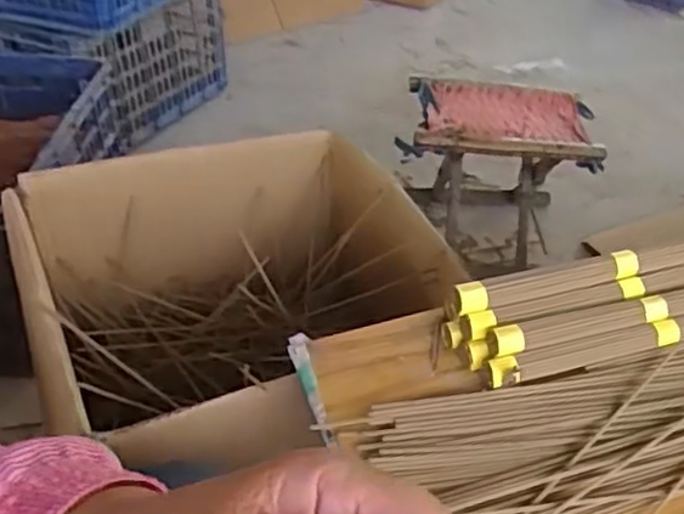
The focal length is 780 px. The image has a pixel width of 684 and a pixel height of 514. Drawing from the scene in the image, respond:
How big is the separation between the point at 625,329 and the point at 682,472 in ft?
0.419

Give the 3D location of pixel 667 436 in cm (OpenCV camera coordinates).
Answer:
(23.1, 12.9, 52.5)

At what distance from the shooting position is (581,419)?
54.3 centimetres

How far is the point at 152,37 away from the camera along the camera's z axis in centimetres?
170.1

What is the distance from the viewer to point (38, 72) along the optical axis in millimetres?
1444

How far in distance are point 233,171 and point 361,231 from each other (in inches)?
7.31

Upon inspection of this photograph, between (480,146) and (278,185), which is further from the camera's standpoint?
(480,146)

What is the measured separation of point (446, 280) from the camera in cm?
80.9

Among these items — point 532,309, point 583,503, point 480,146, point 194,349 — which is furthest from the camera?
point 480,146

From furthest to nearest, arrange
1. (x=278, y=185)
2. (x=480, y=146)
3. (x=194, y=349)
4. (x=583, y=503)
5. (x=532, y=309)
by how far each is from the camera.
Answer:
1. (x=480, y=146)
2. (x=278, y=185)
3. (x=194, y=349)
4. (x=532, y=309)
5. (x=583, y=503)

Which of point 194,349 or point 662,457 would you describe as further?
point 194,349

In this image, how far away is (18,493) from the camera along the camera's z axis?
0.272m

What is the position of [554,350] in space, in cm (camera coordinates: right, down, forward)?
(16.2, 7.1, 57.8)

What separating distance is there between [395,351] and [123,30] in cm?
116.9

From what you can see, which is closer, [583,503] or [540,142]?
[583,503]

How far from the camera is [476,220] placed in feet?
4.796

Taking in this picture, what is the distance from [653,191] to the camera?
5.159ft

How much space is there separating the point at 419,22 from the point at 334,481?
209.7 centimetres

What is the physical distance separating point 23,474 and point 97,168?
0.692 m

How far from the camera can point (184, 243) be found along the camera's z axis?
0.996 metres

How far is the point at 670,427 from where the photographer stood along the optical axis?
531 millimetres

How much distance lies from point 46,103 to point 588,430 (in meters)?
1.221

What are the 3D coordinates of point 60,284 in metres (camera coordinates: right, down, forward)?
(-0.306, 0.032, 0.973)
